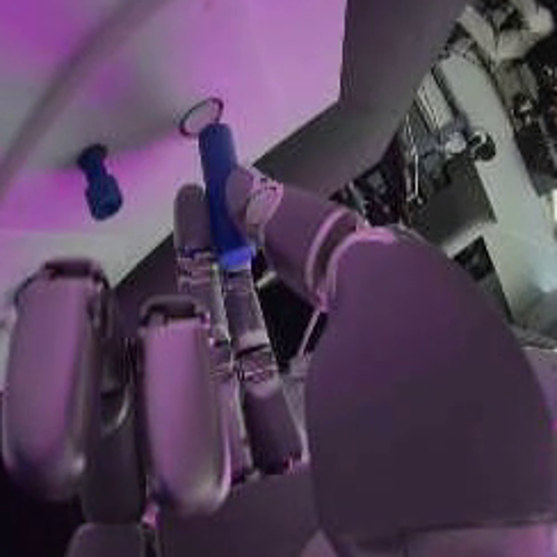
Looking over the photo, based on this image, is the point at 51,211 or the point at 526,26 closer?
the point at 51,211

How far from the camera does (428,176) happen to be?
1.420 m

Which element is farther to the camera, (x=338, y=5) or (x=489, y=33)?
(x=489, y=33)

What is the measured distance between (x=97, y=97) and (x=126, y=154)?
0.036m

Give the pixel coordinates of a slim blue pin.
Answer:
(218, 186)

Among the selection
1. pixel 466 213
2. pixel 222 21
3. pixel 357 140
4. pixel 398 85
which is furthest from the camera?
pixel 466 213

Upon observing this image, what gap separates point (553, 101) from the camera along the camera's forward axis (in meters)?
1.654

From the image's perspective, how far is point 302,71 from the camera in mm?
156

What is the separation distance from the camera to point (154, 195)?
0.169 metres

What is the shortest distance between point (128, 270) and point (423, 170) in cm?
152.5

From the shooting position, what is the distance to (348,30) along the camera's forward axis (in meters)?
0.147

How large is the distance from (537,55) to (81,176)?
9.415 feet

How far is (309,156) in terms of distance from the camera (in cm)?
30.7

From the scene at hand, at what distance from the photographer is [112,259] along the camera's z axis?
0.203 meters

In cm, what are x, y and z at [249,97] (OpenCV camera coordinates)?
(-1.6, -7.4, 14.6)

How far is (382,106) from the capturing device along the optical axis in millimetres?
298

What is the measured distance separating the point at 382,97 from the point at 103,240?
0.868 ft

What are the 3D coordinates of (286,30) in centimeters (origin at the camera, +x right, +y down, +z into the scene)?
(0.2, -8.7, 11.9)

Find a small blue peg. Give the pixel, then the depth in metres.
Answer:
(101, 181), 0.100 metres
